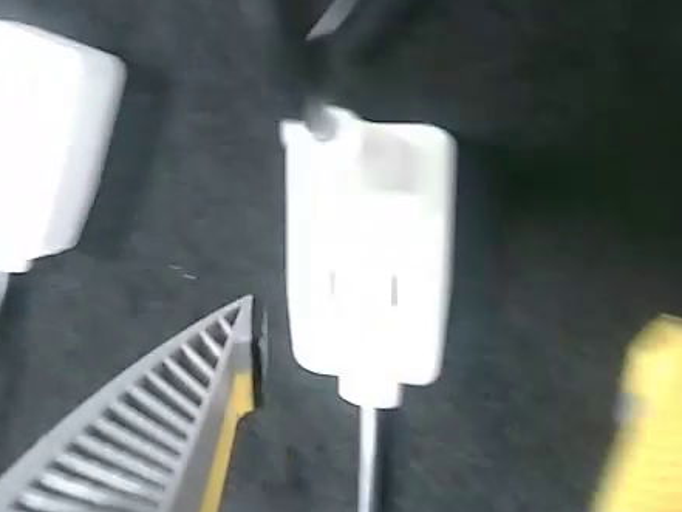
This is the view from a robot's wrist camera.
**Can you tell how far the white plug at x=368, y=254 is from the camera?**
~13.7 centimetres

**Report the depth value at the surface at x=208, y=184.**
~16.3 centimetres

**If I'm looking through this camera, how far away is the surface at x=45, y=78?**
~14.5 centimetres

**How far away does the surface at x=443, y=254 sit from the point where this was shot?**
~13.5 centimetres

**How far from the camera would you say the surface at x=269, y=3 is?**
~15.4 centimetres

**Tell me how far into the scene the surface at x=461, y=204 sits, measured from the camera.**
~15.1 centimetres

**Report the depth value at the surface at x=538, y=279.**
~15.0 centimetres

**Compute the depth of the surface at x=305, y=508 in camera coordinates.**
~16.9 centimetres

